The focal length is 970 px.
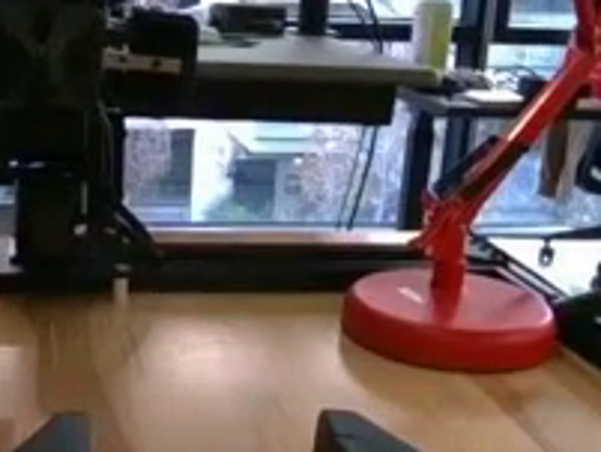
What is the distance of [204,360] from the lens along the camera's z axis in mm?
640

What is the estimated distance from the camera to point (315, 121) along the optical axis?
1.160 meters

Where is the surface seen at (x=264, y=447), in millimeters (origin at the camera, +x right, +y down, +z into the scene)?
(-21, 121, 531)

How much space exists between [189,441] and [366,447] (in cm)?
44.9

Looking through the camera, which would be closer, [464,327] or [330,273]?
[464,327]

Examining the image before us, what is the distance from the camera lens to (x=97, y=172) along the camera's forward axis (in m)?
0.737

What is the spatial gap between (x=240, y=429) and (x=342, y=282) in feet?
0.931

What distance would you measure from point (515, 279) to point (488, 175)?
0.108 m

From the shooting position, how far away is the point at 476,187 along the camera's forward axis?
2.417 ft

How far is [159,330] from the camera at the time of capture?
27.04 inches

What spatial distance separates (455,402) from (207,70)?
0.605 metres

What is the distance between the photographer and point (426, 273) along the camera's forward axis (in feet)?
2.574

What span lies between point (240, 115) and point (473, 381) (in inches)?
22.26

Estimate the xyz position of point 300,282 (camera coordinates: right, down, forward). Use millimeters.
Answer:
(-3, 47, 807)

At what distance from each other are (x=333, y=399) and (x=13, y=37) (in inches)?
11.30

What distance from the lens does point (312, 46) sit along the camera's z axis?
1365 mm

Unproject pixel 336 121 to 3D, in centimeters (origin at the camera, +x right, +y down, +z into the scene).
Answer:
(3.6, -12.0, 116.7)

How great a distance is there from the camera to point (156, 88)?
2.004 ft

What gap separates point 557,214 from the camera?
395.6cm

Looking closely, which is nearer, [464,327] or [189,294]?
[464,327]
